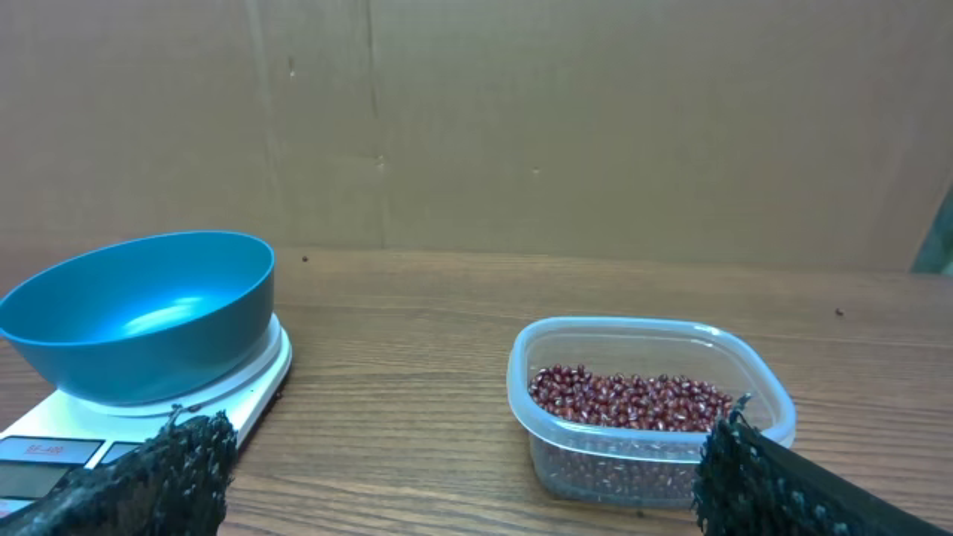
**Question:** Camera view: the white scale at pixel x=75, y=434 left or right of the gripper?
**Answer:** left

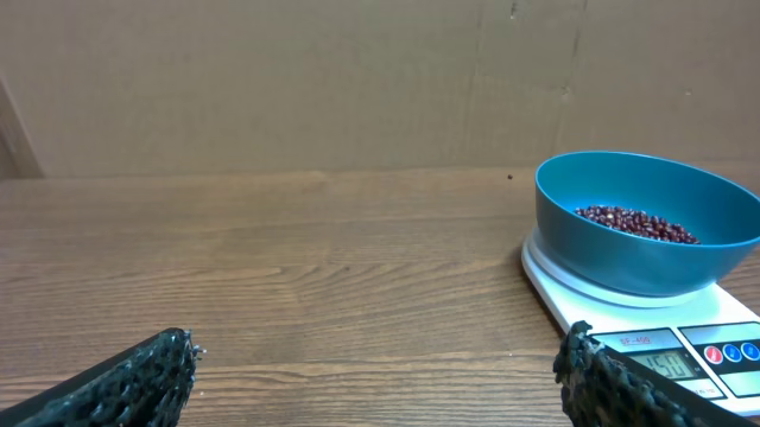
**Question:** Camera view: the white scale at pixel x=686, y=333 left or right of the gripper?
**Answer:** right

